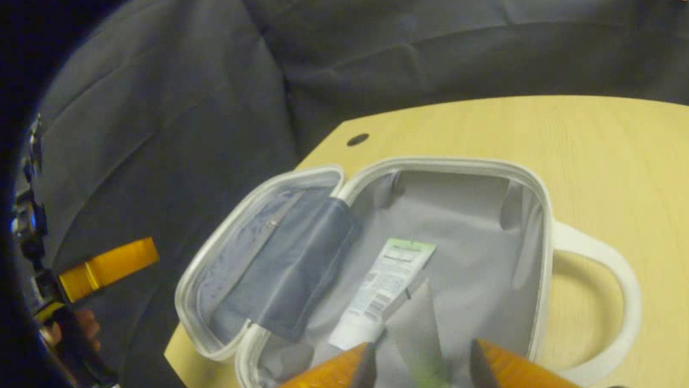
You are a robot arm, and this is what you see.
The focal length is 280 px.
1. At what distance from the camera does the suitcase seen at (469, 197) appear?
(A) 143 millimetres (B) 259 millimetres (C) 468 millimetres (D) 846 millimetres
B
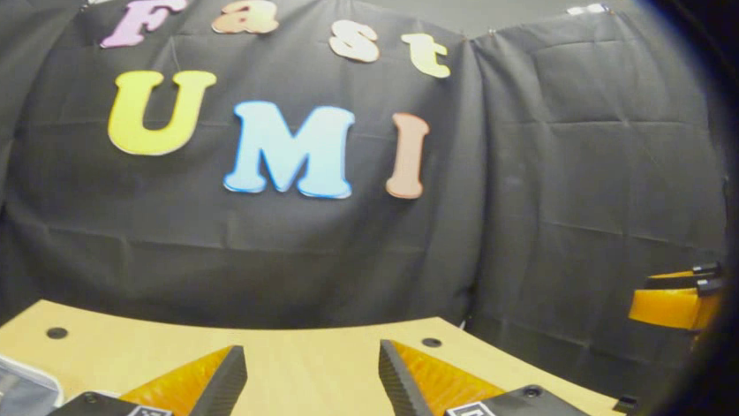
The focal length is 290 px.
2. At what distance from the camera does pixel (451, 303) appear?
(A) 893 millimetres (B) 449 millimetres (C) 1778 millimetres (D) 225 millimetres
A
